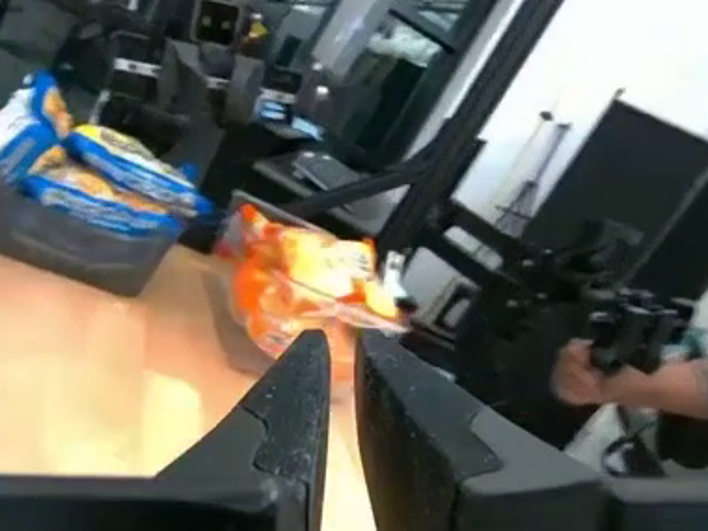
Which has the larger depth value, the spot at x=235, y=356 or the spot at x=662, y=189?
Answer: spot at x=662, y=189
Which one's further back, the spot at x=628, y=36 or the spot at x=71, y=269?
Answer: spot at x=628, y=36
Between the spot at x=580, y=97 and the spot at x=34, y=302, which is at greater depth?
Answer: spot at x=580, y=97
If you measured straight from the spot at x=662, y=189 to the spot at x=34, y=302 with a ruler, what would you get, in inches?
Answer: 121.1
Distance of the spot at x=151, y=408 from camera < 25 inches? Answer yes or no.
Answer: yes
